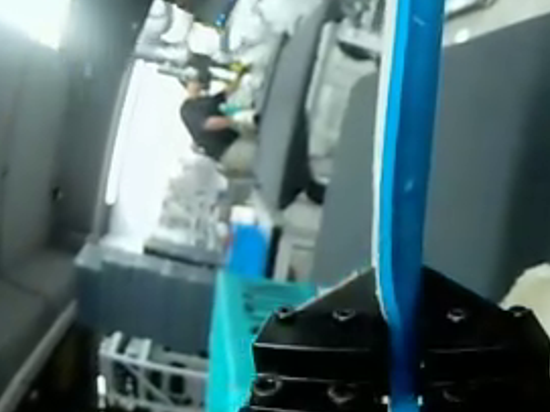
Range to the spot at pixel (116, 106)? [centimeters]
It's about 516.8 centimeters away.
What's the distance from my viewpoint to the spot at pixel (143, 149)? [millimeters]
The spot at pixel (143, 149) sits about 5315 millimeters away.
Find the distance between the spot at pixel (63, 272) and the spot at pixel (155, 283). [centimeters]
Just about 385.8 centimeters.
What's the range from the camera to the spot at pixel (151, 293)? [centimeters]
I'd estimate 178.2 centimeters.
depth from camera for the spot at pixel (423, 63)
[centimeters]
7.1 centimeters from the camera.
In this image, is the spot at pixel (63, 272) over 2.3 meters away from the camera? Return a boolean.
True
